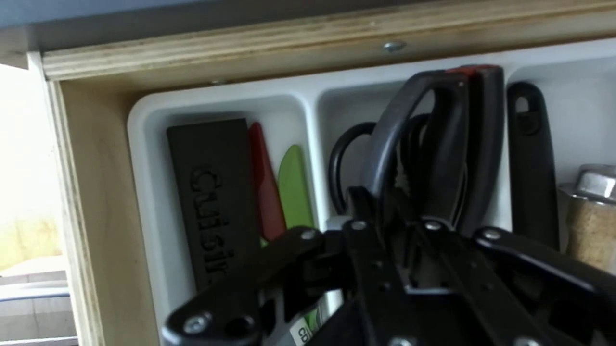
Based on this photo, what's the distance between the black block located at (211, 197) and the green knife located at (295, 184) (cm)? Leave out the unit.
5.0
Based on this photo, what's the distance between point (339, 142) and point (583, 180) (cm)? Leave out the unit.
13.5
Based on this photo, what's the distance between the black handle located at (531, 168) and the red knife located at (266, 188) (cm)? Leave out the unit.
15.3
